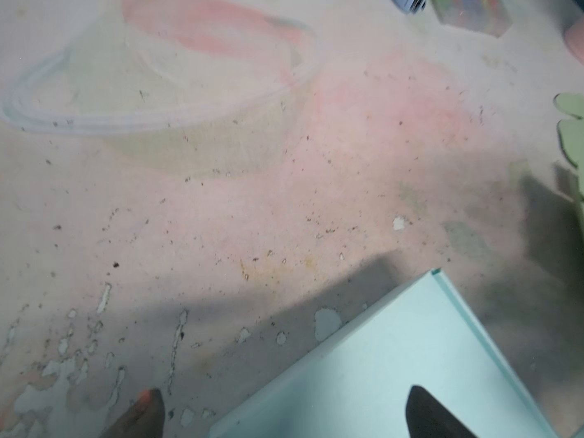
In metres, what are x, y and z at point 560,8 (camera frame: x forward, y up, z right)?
(0.508, 0.327, 0.448)

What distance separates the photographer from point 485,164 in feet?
0.953

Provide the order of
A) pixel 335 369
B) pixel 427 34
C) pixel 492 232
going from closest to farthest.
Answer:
1. pixel 335 369
2. pixel 492 232
3. pixel 427 34

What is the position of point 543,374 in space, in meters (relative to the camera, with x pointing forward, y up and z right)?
(0.205, -0.108, 0.187)

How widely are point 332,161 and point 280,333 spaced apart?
0.140 meters

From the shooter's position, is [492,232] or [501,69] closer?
[492,232]

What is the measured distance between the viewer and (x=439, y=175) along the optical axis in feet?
0.873

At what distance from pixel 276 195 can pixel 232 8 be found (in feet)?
0.673

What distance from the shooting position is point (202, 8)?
0.284 m

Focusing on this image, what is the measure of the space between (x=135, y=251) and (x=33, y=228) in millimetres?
60

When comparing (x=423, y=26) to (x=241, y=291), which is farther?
(x=423, y=26)

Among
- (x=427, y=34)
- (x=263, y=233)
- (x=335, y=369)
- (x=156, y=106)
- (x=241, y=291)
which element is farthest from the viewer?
(x=427, y=34)

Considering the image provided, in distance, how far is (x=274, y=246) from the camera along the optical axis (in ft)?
0.637

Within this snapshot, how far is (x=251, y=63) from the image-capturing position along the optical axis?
26.7cm

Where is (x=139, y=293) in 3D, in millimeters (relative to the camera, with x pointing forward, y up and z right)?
(160, -42, -92)

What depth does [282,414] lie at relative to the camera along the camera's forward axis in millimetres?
118

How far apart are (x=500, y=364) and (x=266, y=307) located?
135 mm

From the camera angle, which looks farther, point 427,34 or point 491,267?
point 427,34

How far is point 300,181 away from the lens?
0.224 meters

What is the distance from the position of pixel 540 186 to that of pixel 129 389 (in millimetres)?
394

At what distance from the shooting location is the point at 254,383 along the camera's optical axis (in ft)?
0.508

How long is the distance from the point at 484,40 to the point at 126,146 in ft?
1.508

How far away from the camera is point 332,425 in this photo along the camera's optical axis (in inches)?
4.77
